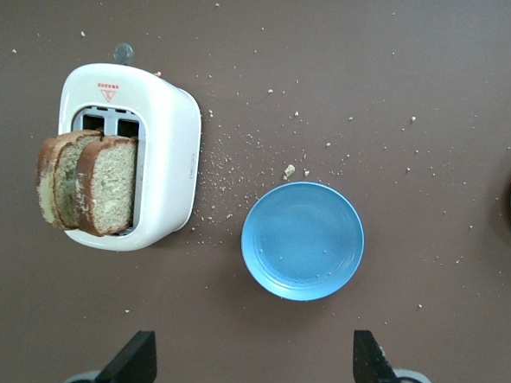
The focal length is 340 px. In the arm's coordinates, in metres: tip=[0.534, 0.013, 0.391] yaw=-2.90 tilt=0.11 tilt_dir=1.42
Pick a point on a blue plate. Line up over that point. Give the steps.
Blue plate: pixel (303, 235)
Spot straight below the gripper: (280, 205)
Gap right in the image ≈ 0.038 m
Gap up in the image ≈ -0.053 m
Image right, in the arm's axes = (cos(yaw), sin(yaw)) = (cos(-2.90), sin(-2.90)) = (-0.971, -0.239)
Image up, in the arm's axes = (-sin(yaw), cos(yaw)) = (0.239, -0.971)
Move = gap right × image right + gap up × image up = 0.038 × (-0.971, -0.239) + (-0.053) × (0.239, -0.971) = (-0.050, 0.042) m
Target = tip + move = (0.534, 0.013) + (-0.050, 0.042) = (0.484, 0.055) m
Length of the move = √((-0.050)² + 0.042²) = 0.065 m
Lined up already (within 0.02 m)? 0.065 ≥ 0.02, so no
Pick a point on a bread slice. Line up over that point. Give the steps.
Bread slice: pixel (105, 169)
Spot straight below the gripper: (280, 205)
Gap right in the image ≈ -0.173 m
Gap up in the image ≈ 0.075 m
Image right, in the arm's axes = (cos(yaw), sin(yaw)) = (cos(-2.90), sin(-2.90)) = (-0.971, -0.239)
Image up, in the arm's axes = (-sin(yaw), cos(yaw)) = (0.239, -0.971)
Move = gap right × image right + gap up × image up = -0.173 × (-0.971, -0.239) + 0.075 × (0.239, -0.971) = (0.186, -0.031) m
Target = tip + move = (0.534, 0.013) + (0.186, -0.031) = (0.720, -0.018) m
Length of the move = √(0.186² + (-0.031)²) = 0.189 m
Lined up already (within 0.02 m)? 0.189 ≥ 0.02, so no
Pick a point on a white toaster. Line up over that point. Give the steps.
White toaster: pixel (124, 99)
Spot straight below the gripper: (280, 205)
Gap right in the image ≈ -0.169 m
Gap up in the image ≈ 0.150 m
Image right, in the arm's axes = (cos(yaw), sin(yaw)) = (cos(-2.90), sin(-2.90)) = (-0.971, -0.239)
Image up, in the arm's axes = (-sin(yaw), cos(yaw)) = (0.239, -0.971)
Move = gap right × image right + gap up × image up = -0.169 × (-0.971, -0.239) + 0.150 × (0.239, -0.971) = (0.200, -0.105) m
Target = tip + move = (0.534, 0.013) + (0.200, -0.105) = (0.734, -0.092) m
Length of the move = √(0.200² + (-0.105)²) = 0.226 m
Lined up already (within 0.02 m)? 0.226 ≥ 0.02, so no
